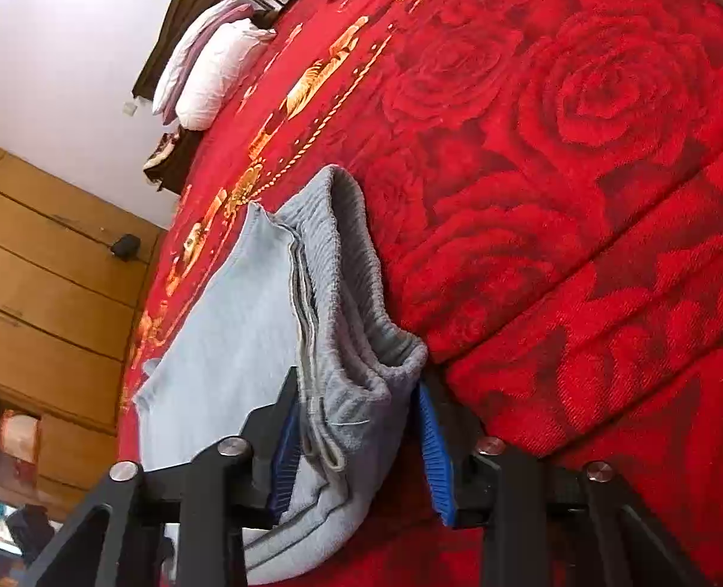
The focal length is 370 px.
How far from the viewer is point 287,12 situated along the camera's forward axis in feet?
4.50

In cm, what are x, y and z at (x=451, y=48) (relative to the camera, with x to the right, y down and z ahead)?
(4.8, -13.0, 16.2)

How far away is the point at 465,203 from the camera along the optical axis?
12.2 cm

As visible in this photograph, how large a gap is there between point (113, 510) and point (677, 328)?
0.414ft

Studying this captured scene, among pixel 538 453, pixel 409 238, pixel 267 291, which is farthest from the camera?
pixel 267 291

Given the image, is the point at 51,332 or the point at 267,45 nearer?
the point at 267,45

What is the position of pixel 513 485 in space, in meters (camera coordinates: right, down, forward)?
(0.030, 0.039, 0.063)

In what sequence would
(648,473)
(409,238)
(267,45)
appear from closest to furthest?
(648,473), (409,238), (267,45)

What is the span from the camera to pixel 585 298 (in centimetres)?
8.1

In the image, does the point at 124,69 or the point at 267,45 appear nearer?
the point at 267,45

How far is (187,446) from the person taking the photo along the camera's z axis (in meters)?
0.21

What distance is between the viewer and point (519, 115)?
0.11 m

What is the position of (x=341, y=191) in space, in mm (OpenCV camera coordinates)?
(-9, -46, 164)

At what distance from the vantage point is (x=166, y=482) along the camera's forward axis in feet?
0.22

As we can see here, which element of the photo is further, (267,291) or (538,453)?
(267,291)

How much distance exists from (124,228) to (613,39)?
9.359 feet

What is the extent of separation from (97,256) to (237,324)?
8.110 feet

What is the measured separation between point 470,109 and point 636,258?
95 millimetres

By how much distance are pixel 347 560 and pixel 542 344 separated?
9.9 centimetres

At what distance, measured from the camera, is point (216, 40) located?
3.778 ft

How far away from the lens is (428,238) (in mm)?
130

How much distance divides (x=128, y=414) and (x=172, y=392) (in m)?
0.39

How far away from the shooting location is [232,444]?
7.7 centimetres
